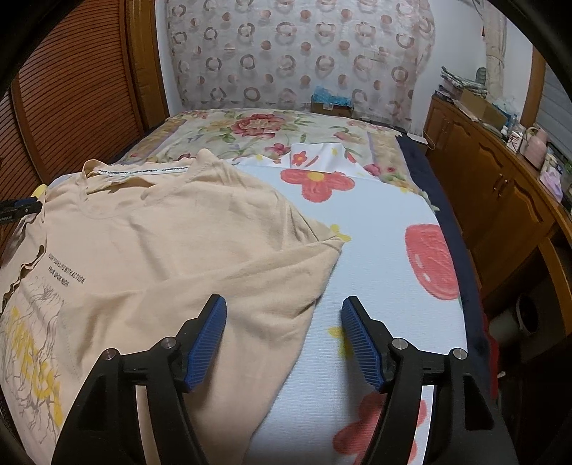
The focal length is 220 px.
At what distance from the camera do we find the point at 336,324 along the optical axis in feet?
0.391

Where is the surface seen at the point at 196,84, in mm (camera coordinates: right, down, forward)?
(-803, -1477, 1540)

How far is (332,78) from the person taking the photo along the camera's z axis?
1382 mm

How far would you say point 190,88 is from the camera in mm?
1571

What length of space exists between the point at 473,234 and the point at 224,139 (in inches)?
55.16

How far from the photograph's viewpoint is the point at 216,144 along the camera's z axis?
2.684ft

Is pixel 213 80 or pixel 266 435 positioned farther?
pixel 213 80

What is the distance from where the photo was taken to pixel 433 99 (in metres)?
1.251

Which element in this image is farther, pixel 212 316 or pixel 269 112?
pixel 269 112

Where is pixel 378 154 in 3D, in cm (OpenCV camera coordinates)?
(38.0, -36.3, 78.4)

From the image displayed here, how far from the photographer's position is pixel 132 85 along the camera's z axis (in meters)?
0.777

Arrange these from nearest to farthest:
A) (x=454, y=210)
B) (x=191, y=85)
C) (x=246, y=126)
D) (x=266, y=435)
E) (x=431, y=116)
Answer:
1. (x=266, y=435)
2. (x=246, y=126)
3. (x=454, y=210)
4. (x=431, y=116)
5. (x=191, y=85)

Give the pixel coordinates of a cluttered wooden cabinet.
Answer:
(500, 179)

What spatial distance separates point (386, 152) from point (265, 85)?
132.1cm

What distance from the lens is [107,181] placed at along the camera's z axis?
0.617 ft

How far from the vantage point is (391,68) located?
1166mm

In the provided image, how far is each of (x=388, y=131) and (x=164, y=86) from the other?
200.4 centimetres

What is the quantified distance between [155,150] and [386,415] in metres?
1.039
